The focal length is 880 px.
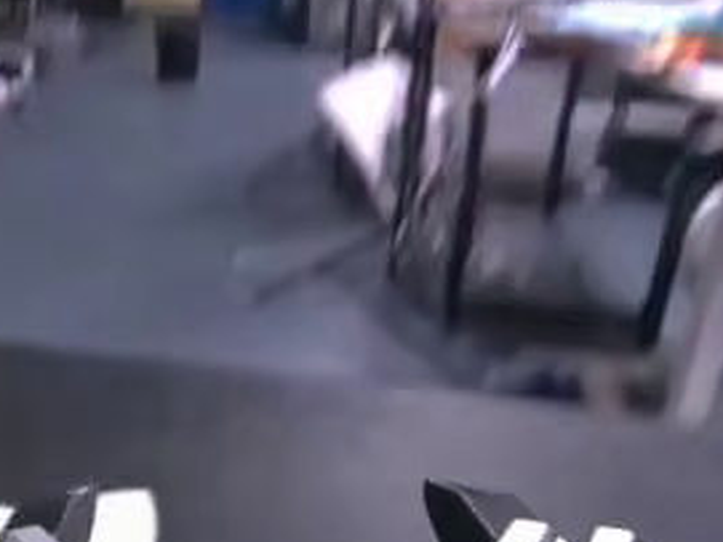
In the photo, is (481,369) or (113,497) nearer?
(113,497)

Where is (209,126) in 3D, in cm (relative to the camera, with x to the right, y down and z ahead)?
(-73.7, -68.7, 415.9)

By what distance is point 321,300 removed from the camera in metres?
2.47

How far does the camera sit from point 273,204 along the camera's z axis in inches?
126.05

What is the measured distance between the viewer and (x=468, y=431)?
16.67 inches

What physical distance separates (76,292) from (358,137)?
1.18 m

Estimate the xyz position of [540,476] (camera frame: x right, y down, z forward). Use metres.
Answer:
(0.076, 0.090, 0.398)

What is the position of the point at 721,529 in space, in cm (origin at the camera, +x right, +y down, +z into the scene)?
(14.3, 10.5, 37.8)

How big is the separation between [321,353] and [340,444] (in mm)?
1792

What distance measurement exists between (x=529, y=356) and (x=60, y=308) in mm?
1222

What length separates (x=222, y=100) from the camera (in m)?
4.64

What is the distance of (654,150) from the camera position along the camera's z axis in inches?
147.09

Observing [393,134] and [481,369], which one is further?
[393,134]

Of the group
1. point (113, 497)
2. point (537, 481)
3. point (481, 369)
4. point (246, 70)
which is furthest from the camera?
point (246, 70)

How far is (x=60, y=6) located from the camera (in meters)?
5.84

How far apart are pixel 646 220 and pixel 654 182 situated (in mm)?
486

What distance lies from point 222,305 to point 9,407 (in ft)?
6.57

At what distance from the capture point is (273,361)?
2.12m

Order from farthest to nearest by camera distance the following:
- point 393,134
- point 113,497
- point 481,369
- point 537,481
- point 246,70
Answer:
point 246,70 > point 393,134 > point 481,369 > point 537,481 > point 113,497

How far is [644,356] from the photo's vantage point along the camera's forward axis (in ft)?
7.48

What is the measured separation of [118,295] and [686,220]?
1.45 m

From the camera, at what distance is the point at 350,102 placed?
311.7 centimetres

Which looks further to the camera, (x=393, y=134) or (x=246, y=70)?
(x=246, y=70)
